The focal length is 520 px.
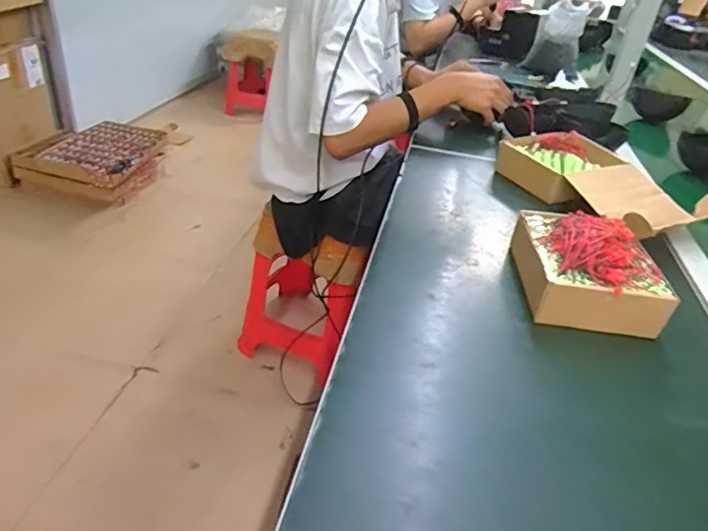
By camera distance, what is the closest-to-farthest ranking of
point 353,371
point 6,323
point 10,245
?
point 353,371 → point 6,323 → point 10,245

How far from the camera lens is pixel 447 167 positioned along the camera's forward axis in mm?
909

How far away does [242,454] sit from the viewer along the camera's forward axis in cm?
121.0

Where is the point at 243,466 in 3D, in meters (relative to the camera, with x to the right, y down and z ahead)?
(-0.253, 0.457, 1.193)

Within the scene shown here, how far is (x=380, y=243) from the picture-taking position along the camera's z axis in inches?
26.05

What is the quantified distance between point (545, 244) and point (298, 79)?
64.5 centimetres

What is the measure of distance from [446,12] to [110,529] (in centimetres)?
178.0

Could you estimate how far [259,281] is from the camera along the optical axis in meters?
1.394

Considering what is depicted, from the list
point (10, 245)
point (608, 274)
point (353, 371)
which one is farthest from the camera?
point (10, 245)

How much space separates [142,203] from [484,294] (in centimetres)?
174.2

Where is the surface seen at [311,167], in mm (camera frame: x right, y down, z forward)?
(-89, -203, 1090)

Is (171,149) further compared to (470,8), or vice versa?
(171,149)

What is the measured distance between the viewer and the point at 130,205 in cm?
199.2

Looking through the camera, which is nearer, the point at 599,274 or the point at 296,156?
the point at 599,274

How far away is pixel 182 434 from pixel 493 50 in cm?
150.1

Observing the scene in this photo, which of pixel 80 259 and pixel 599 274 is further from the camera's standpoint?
pixel 80 259

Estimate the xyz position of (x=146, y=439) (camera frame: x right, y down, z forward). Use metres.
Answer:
(-0.487, 0.408, 1.227)

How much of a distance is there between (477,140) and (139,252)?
1.260 m

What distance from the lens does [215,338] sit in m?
1.514

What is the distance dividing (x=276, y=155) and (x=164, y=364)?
0.659 meters

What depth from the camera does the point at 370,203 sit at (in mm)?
1096

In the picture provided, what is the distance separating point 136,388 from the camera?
1334 mm

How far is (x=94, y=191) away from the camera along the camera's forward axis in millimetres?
1831
